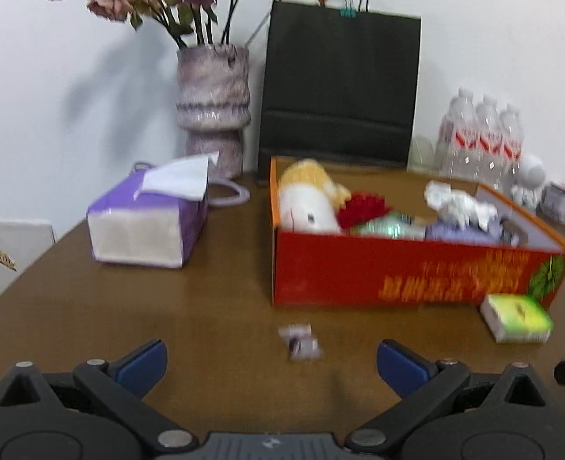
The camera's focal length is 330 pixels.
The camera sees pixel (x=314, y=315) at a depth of 10.2 inches.
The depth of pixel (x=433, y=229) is 12.5 inches.
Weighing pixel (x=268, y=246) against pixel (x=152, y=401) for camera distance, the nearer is pixel (x=152, y=401).
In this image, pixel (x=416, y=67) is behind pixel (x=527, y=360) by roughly 10.2 inches.
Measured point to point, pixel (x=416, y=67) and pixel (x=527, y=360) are 17.9 inches apart.
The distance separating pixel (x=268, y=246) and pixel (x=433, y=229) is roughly 7.0 inches.
